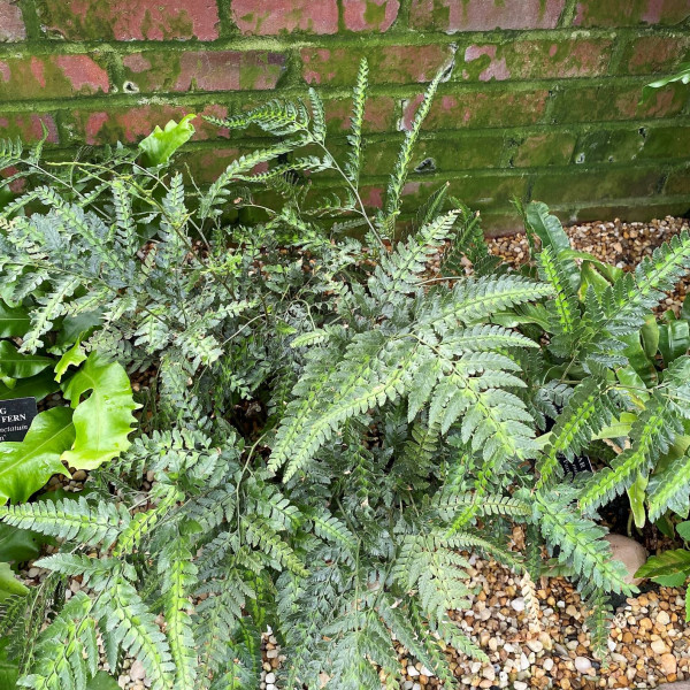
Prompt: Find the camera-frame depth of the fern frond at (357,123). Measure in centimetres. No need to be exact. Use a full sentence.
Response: Relative to the camera, the fern frond at (357,123) sits at a depth of 99 centimetres.

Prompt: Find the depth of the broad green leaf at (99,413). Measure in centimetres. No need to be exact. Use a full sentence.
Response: Relative to the camera, the broad green leaf at (99,413) sits at a depth of 101 centimetres.

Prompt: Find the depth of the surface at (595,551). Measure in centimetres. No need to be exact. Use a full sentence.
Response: Relative to the camera, the surface at (595,551) sits at a depth of 88 centimetres.

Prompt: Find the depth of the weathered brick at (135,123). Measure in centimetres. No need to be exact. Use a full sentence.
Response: Relative to the camera, the weathered brick at (135,123) sits at a depth of 117 centimetres.

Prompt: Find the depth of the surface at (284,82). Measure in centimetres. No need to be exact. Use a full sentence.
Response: Relative to the camera, the surface at (284,82) sits at a depth of 116 centimetres.

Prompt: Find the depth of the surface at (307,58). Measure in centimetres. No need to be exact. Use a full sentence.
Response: Relative to the camera, the surface at (307,58) sits at a depth of 114 centimetres.

